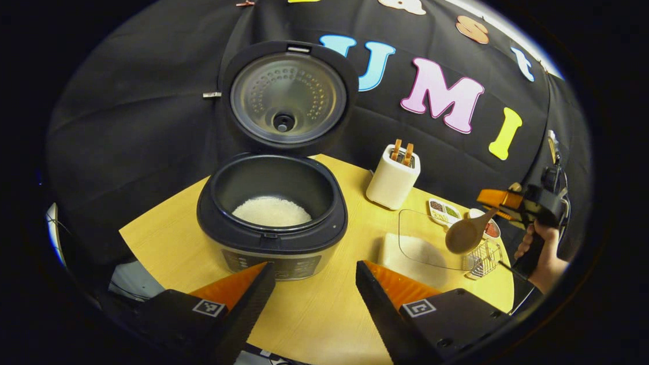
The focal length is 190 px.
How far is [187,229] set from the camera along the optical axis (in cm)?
29.8

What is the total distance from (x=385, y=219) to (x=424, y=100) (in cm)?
55.2

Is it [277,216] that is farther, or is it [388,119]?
[388,119]

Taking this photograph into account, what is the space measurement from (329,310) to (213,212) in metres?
0.260

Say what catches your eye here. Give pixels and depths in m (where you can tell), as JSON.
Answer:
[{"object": "clear rice container", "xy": [426, 246]}, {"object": "spoon", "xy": [466, 234]}, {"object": "cooker", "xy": [273, 218], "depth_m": 0.340}, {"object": "wire holder", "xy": [483, 259]}]

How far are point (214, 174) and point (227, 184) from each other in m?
0.034

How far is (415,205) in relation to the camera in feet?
2.006

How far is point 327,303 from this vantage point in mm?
256

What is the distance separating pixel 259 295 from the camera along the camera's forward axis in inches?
3.74

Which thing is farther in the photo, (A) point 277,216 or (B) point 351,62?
(B) point 351,62

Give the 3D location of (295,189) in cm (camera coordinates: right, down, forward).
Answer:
(-6.0, 1.7, 37.9)

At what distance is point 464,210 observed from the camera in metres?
0.670

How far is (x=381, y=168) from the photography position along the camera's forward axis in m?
0.513

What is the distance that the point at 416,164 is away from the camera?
1.701 ft

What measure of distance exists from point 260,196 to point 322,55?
319 millimetres

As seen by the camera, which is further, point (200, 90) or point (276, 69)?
point (200, 90)

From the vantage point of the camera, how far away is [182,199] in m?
0.359

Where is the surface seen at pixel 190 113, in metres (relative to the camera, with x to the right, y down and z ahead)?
(-0.626, -0.371, 0.642)
